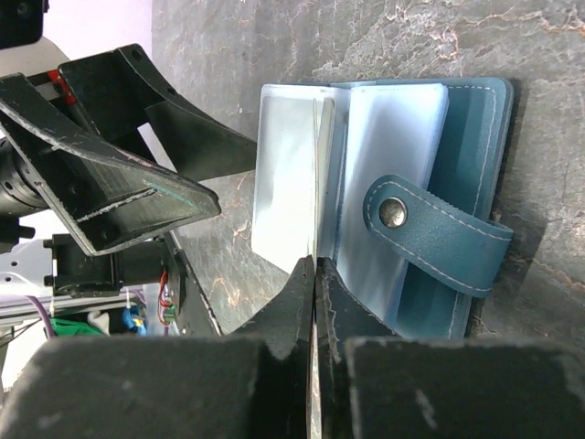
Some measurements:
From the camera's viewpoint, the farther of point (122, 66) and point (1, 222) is point (1, 222).
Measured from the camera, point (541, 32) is 10.1 cm away.
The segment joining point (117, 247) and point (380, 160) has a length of 16.2 cm.
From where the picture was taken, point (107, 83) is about 25.9 cm away.
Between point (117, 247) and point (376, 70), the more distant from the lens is point (117, 247).
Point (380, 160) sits 14.5 cm from the camera.
